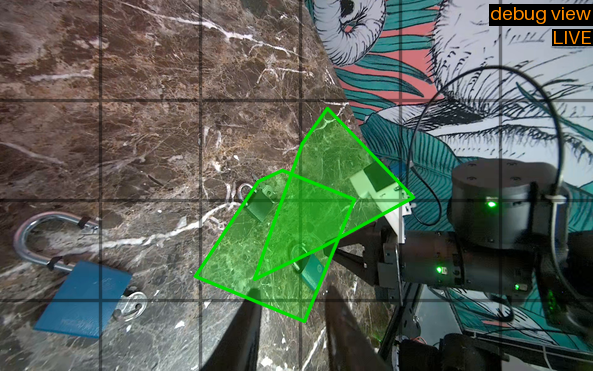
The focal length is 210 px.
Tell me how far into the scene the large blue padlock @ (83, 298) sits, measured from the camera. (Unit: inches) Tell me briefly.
Close to 6.2 inches.
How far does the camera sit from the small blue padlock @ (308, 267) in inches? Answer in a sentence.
The depth is 11.7 inches.
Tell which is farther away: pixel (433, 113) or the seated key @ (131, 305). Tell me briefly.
Pixel (433, 113), by depth.
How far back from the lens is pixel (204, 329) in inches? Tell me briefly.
Maybe 8.4 inches.
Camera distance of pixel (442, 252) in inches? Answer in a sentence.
That's 8.5 inches.
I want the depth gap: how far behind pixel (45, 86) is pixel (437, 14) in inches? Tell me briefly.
9.4 inches.
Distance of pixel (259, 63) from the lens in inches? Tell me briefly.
Estimated at 14.2 inches.
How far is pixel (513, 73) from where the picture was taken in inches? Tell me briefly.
Close to 15.0 inches.
